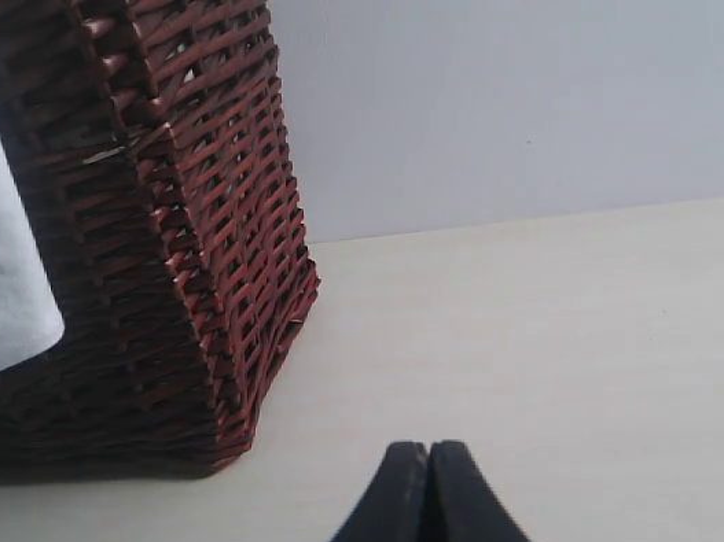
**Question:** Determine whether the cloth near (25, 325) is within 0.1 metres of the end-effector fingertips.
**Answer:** No

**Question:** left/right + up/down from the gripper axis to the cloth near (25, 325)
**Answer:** Left: 0.155 metres and down: 0.031 metres

